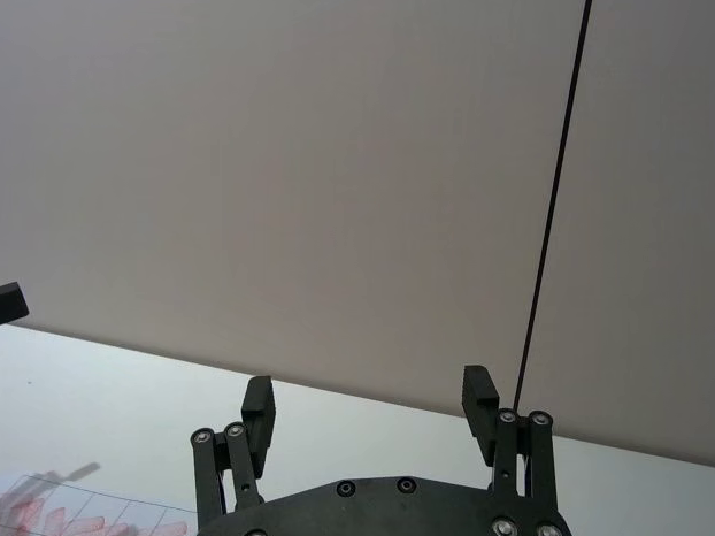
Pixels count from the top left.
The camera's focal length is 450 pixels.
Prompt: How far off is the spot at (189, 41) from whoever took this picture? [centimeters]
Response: 44.9 cm

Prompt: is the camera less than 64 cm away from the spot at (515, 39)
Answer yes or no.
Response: Yes

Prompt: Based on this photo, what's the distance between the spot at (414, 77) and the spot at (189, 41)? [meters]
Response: 0.230 m

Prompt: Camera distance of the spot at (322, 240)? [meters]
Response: 0.471 m

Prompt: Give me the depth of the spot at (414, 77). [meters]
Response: 0.406 m

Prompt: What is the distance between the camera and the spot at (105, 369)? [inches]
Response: 19.8 in

